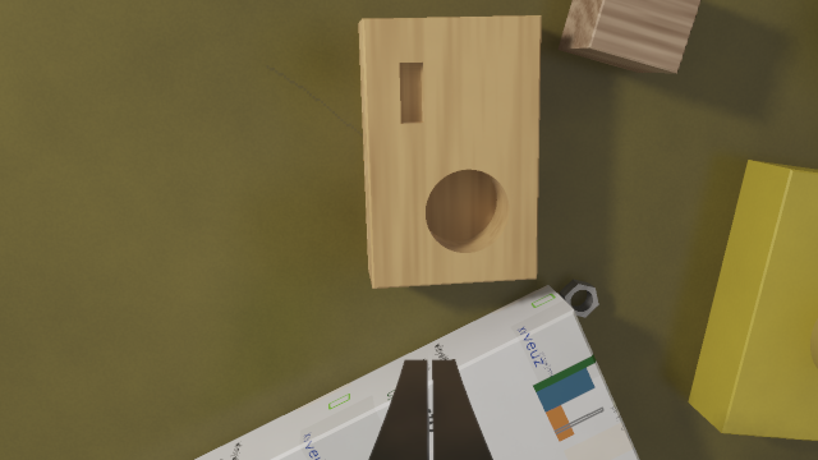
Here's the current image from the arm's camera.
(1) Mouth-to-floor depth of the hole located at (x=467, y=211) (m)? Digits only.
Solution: 0.014
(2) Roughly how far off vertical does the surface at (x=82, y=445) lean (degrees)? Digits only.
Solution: 90
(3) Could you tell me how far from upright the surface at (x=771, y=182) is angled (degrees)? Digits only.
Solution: 0
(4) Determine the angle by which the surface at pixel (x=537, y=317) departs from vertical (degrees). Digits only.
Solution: 0
